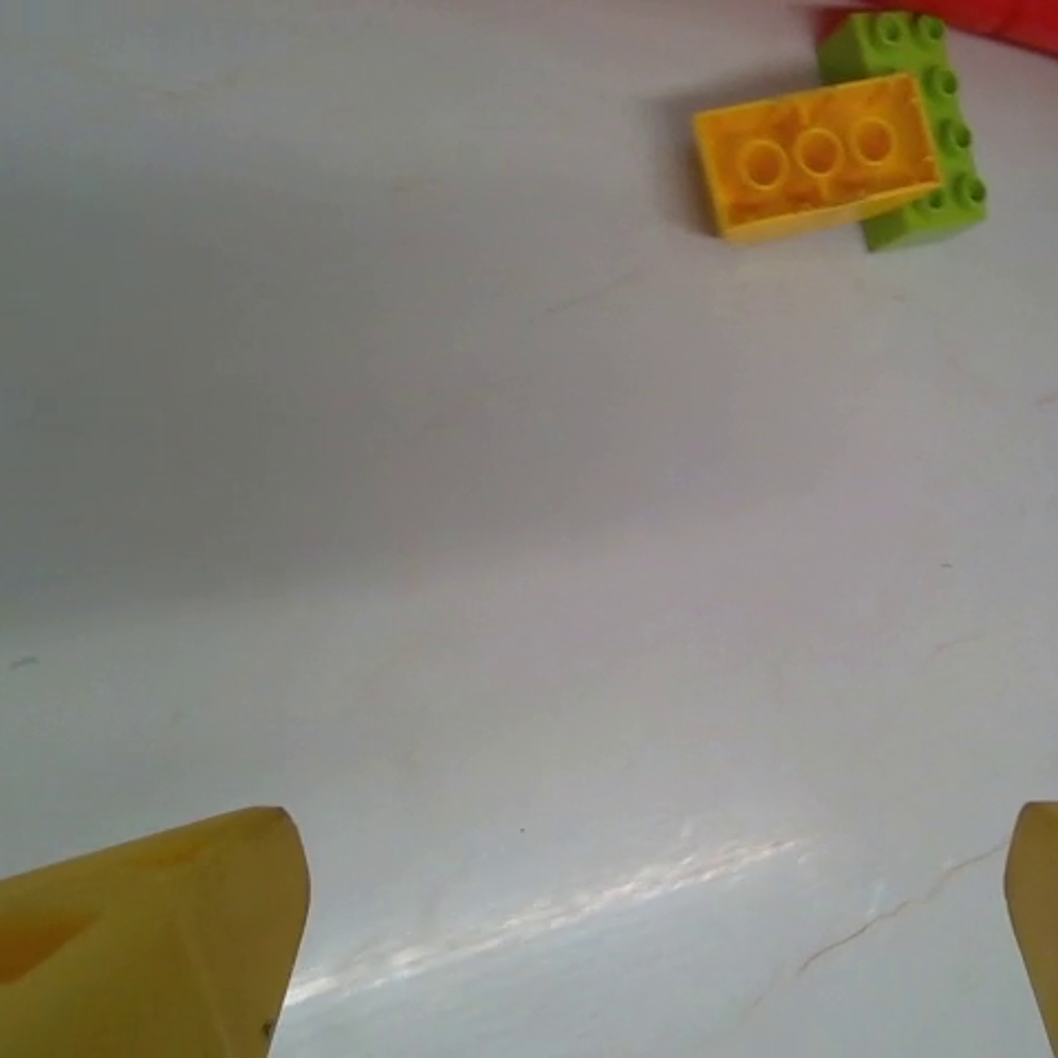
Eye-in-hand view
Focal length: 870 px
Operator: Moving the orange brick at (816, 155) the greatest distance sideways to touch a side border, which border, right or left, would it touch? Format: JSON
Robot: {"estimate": "left"}
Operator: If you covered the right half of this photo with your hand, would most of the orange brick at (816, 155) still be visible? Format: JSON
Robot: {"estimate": "no"}
